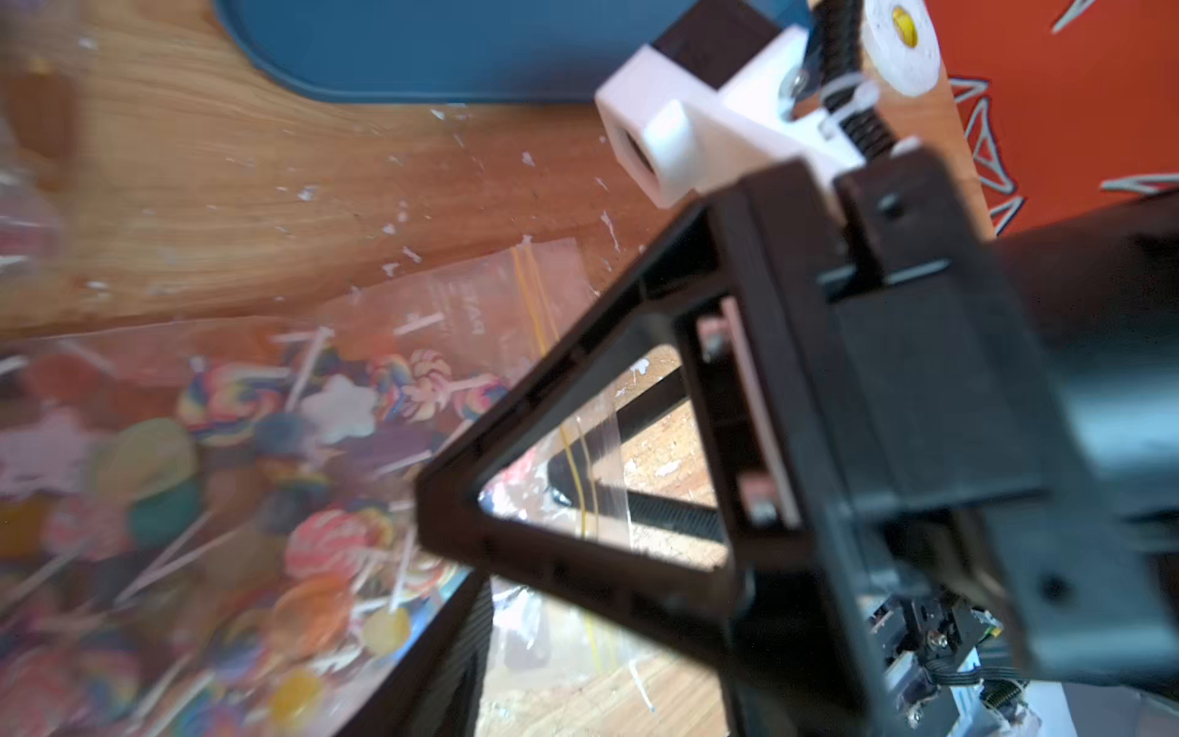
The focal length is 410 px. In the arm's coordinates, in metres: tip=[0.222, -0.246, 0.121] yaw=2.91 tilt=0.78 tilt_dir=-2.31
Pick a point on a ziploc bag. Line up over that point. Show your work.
Ziploc bag: pixel (223, 587)
Going straight down, the gripper lands at: (597, 589)
Gap right in the image ~ -0.091 m
Gap up in the image ~ -0.011 m
Image right, in the arm's axes = (cos(yaw), sin(yaw)) = (cos(2.91), sin(2.91)) = (-0.973, 0.230)
Image up, in the arm's axes = (-sin(yaw), cos(yaw)) = (-0.230, -0.973)
Move = gap right * image right + gap up * image up = -0.091 * (-0.973, 0.230) + (-0.011) * (-0.230, -0.973) = (0.091, -0.010) m
New position = tip + move = (0.222, -0.246) + (0.091, -0.010) = (0.313, -0.256) m
Distance to move = sqrt(0.091**2 + (-0.010)**2) = 0.092 m
Lined up already (within 0.02 m)? 0.092 >= 0.02, so no
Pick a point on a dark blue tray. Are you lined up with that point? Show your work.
Dark blue tray: pixel (341, 50)
Going straight down, the gripper lands at: (597, 589)
Gap right in the image ~ -0.079 m
Gap up in the image ~ 0.193 m
Image right, in the arm's axes = (cos(yaw), sin(yaw)) = (cos(2.91), sin(2.91)) = (-0.973, 0.230)
Image up, in the arm's axes = (-sin(yaw), cos(yaw)) = (-0.230, -0.973)
Move = gap right * image right + gap up * image up = -0.079 * (-0.973, 0.230) + 0.193 * (-0.230, -0.973) = (0.032, -0.206) m
New position = tip + move = (0.222, -0.246) + (0.032, -0.206) = (0.254, -0.452) m
Distance to move = sqrt(0.032**2 + (-0.206)**2) = 0.208 m
Lined up (within 0.02 m)? 0.208 >= 0.02, so no
